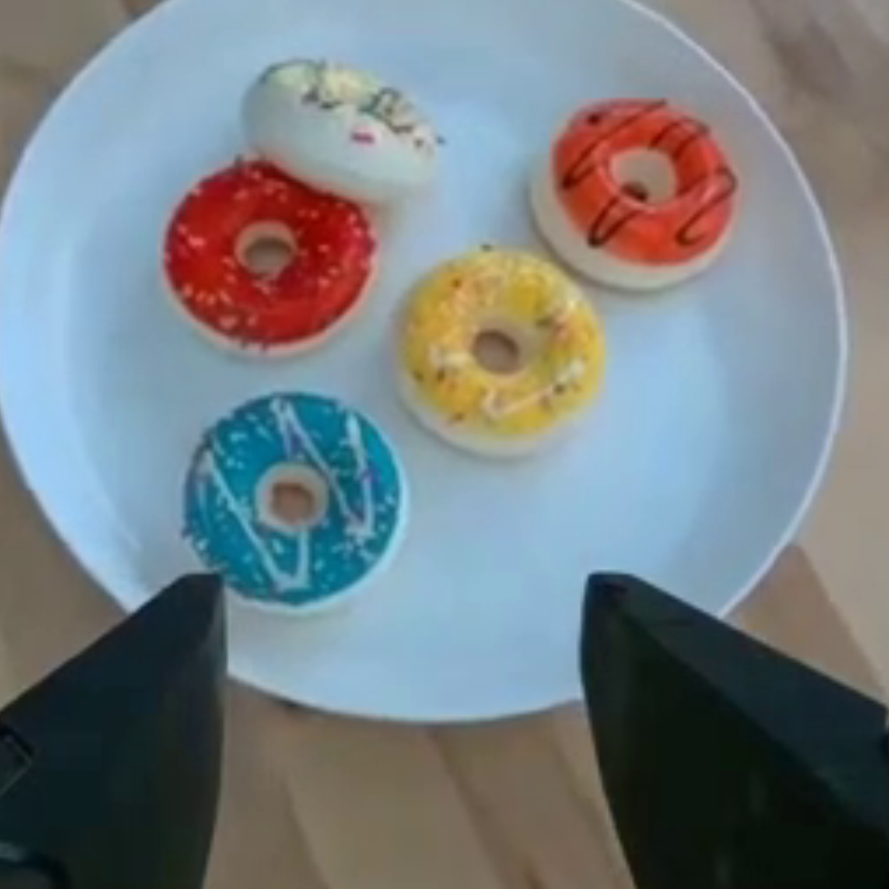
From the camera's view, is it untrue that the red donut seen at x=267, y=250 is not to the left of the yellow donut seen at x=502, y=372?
yes
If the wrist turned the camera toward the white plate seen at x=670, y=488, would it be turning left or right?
right
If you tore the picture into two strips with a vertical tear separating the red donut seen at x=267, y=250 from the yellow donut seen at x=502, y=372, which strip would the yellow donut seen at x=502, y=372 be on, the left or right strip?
right
